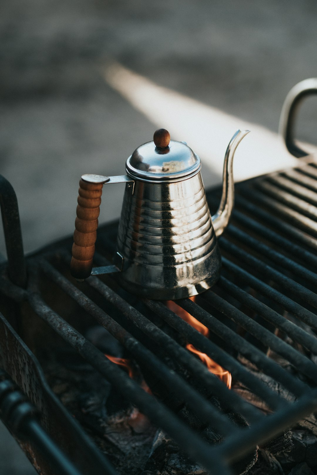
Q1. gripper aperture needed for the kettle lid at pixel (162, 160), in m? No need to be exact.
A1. It measures about 0.09 meters.

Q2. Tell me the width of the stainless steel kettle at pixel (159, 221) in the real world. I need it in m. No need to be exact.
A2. I'd put it at 0.24 meters.

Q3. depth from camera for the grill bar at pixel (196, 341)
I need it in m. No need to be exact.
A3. Around 0.86 meters.

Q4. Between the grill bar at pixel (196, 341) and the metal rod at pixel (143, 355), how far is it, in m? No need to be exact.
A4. Roughly 0.07 meters in a straight line.

